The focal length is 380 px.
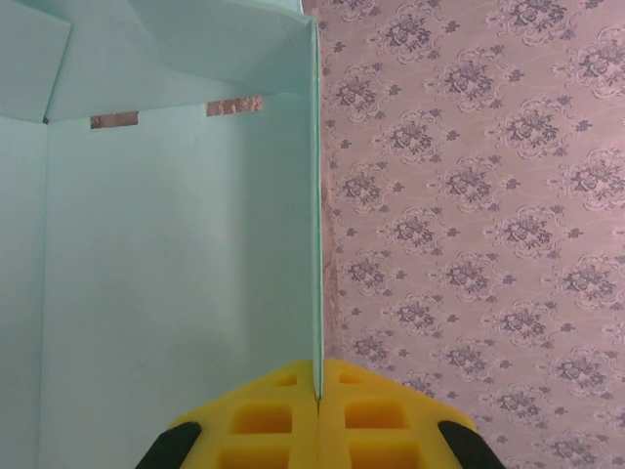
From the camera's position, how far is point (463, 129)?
43.7 cm

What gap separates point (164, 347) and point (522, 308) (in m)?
0.46

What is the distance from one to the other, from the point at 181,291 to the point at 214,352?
0.02 meters

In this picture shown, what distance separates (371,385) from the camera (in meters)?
0.08

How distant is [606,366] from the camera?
448mm

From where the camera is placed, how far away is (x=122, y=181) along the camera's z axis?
0.13 m

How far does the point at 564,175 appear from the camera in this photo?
414 mm

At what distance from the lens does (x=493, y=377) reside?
1.637 feet

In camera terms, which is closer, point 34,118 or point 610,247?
point 34,118

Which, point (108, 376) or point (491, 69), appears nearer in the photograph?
point (108, 376)

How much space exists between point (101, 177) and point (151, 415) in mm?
83

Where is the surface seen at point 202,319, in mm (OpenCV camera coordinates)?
(-37, 28, 128)

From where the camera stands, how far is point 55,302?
132 mm

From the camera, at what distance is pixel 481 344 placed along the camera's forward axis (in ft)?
1.62

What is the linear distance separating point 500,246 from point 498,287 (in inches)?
2.07

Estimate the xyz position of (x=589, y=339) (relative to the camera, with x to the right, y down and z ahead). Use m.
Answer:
(0.326, 0.124, 0.447)
